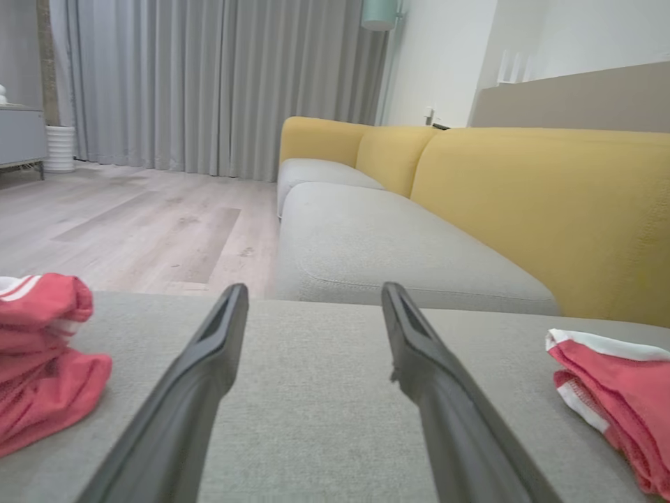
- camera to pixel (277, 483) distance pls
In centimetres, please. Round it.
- 19 centimetres
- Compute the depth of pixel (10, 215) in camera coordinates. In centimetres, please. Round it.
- 157 centimetres
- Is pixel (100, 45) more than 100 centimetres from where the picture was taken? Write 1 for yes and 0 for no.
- 1
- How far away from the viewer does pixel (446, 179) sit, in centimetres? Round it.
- 138 centimetres
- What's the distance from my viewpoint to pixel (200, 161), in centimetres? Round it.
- 347 centimetres
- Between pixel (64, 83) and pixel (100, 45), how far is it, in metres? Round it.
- 0.48 metres
